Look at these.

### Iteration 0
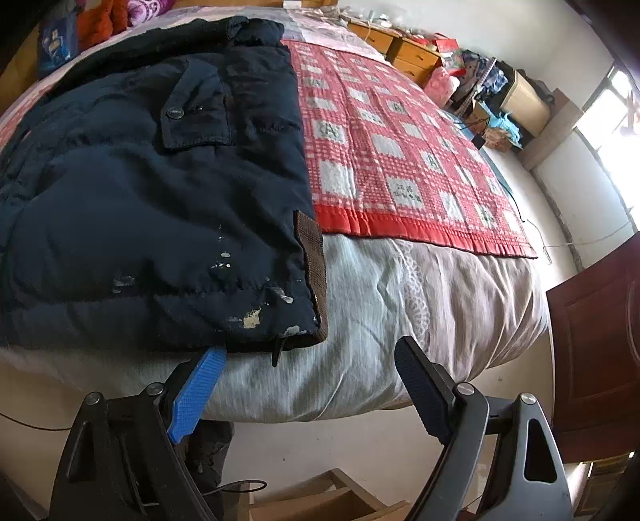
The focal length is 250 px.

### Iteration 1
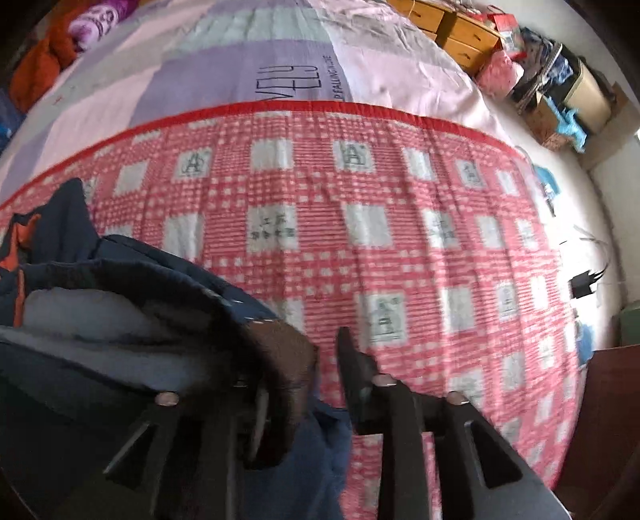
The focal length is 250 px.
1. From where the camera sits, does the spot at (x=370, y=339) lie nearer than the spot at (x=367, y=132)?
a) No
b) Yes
b
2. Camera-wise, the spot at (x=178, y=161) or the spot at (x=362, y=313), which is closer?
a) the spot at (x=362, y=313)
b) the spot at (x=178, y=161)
a
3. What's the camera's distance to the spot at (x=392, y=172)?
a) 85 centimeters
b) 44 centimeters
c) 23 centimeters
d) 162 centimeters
c
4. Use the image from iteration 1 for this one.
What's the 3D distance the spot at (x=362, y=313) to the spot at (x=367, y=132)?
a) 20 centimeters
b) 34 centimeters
a
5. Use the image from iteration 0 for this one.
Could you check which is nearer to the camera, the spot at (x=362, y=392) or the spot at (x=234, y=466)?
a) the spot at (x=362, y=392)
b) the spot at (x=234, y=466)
a
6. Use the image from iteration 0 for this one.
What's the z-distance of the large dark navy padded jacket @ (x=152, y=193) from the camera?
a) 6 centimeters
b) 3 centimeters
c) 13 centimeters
c
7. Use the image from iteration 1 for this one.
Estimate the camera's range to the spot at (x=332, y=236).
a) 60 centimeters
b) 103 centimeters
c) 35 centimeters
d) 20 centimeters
d
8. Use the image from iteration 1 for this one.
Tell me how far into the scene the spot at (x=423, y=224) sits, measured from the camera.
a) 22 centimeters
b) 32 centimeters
a
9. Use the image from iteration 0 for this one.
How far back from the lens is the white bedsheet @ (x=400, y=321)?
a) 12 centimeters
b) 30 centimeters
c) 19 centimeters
c
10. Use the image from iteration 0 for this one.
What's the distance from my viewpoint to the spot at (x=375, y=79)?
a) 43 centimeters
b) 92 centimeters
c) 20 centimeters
a
